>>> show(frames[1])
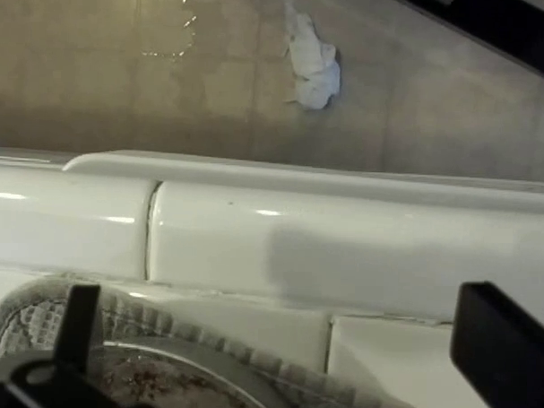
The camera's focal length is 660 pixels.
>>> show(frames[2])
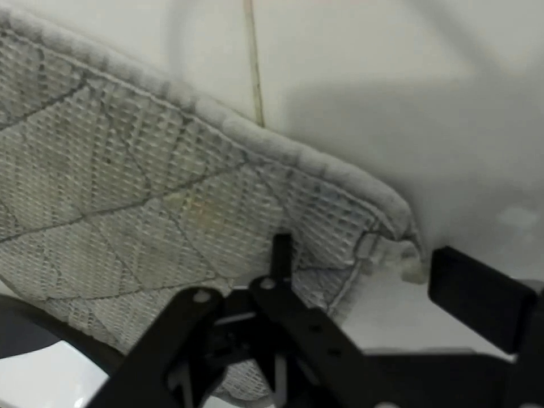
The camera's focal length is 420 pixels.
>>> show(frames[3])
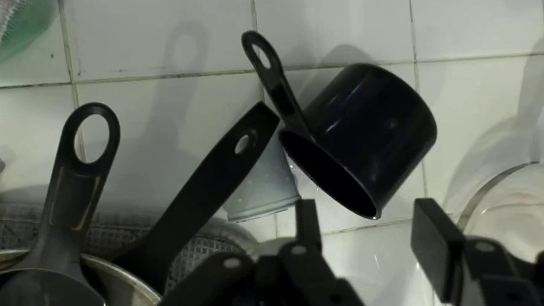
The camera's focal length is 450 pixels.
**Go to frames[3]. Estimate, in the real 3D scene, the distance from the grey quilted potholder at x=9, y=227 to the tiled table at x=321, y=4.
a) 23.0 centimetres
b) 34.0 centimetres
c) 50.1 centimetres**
a

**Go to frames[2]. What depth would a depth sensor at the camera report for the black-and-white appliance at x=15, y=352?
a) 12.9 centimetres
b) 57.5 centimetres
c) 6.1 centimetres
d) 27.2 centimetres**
d

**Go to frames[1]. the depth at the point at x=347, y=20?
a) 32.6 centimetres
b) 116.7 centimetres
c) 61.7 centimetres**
b

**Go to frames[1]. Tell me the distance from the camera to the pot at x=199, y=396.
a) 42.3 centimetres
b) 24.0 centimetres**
b

